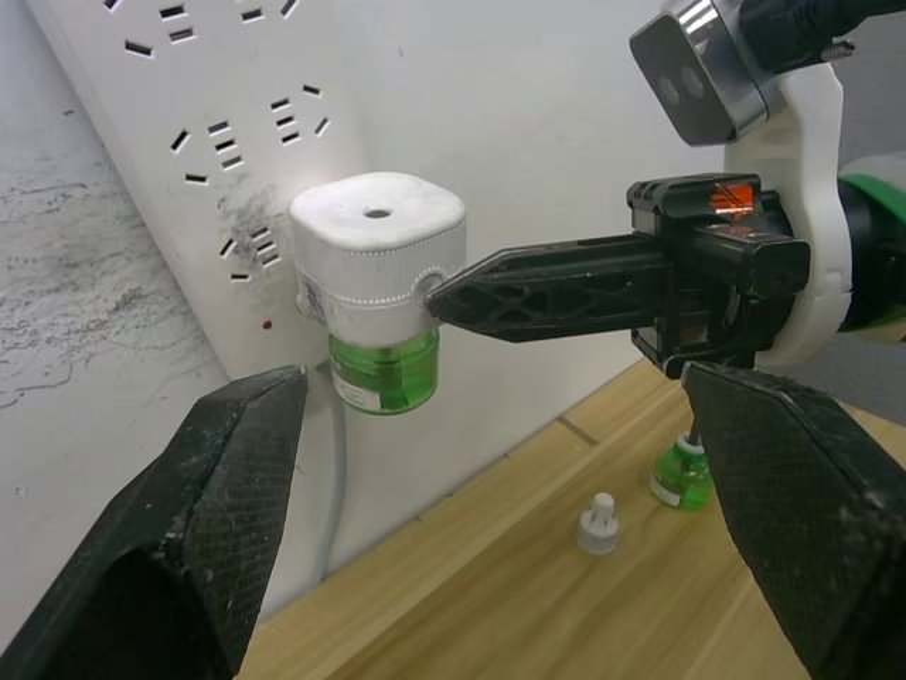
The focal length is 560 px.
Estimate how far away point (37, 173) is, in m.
0.171
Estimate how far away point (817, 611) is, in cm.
6.6
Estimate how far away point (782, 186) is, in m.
0.149
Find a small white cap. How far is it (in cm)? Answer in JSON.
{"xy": [598, 523], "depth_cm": 35.9}
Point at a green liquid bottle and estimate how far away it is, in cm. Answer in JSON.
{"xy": [385, 371], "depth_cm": 18.9}
